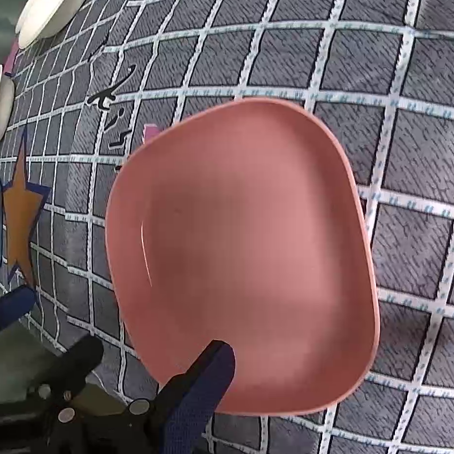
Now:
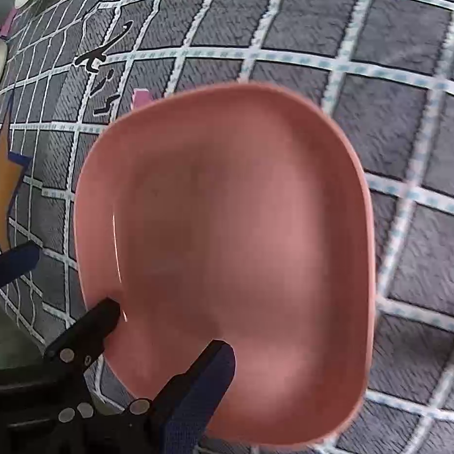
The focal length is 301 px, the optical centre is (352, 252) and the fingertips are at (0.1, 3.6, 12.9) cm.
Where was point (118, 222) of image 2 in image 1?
[147, 239]
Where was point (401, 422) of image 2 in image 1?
[389, 398]
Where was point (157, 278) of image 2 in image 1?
[185, 289]
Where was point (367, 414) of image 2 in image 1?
[358, 391]
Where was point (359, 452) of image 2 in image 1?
[355, 431]
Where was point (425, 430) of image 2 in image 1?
[413, 406]
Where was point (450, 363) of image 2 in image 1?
[427, 340]
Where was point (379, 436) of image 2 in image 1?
[371, 413]
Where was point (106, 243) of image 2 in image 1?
[138, 259]
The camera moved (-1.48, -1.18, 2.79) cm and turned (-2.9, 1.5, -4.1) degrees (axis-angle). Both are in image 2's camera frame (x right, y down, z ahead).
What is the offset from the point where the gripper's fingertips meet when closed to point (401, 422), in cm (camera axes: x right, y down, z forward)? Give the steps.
Match in image 1: (389, 398)
Lens distortion: too large to triangulate
Depth ≈ 14.8 cm
Right of the camera ≈ 2.7 cm
Down from the camera ≈ 9.5 cm
Offset = (right, down, depth) - fingertips = (2.7, 9.5, 14.8) - (0.1, 3.6, 12.9) = (2.6, 5.9, 1.9) cm
Would the fingertips close on that exact spot? no
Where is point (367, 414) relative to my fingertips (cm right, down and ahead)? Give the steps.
Match in image 1: (358, 391)
Lens distortion: too large to triangulate
Depth ≈ 14.8 cm
Right of the camera ≈ 0.8 cm
Down from the camera ≈ 8.9 cm
Offset = (right, down, depth) - fingertips = (0.8, 8.9, 14.8) - (0.1, 3.6, 12.9) = (0.7, 5.3, 1.9) cm
Would the fingertips close on that exact spot? no
